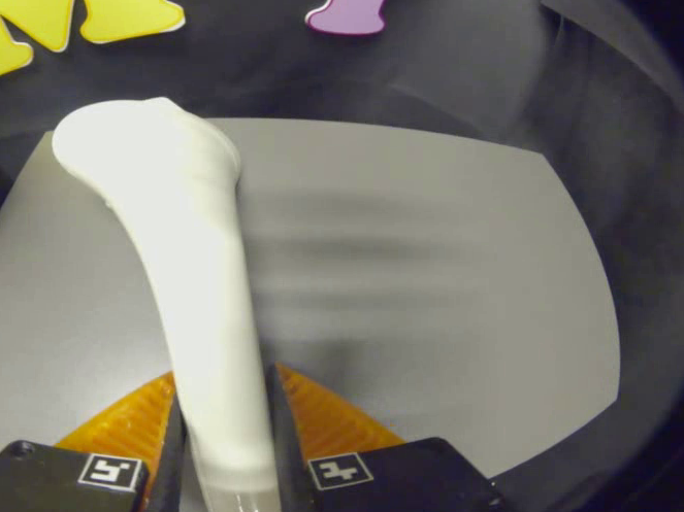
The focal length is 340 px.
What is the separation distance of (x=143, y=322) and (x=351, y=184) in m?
0.18

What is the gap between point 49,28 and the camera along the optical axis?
8.50 inches

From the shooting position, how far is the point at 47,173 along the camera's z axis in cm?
19.5

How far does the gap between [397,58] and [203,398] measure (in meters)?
0.63

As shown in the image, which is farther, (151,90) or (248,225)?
(151,90)

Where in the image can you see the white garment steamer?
(189, 278)

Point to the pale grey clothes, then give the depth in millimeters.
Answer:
[442, 278], 227 millimeters

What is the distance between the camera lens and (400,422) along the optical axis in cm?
16.9

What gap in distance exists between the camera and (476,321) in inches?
8.49

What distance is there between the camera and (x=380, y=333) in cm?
19.5

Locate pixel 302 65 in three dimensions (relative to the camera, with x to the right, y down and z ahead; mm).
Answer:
(-39, -364, 482)

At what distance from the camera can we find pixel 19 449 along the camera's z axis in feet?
0.14

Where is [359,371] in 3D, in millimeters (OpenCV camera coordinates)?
(13, 72, 179)

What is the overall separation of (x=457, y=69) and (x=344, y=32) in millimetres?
227

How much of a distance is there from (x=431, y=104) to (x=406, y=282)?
54.7cm

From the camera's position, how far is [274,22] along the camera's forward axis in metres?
0.38

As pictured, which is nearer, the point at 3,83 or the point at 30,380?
the point at 30,380

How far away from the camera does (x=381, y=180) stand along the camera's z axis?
266 millimetres

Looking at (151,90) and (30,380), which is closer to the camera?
(30,380)
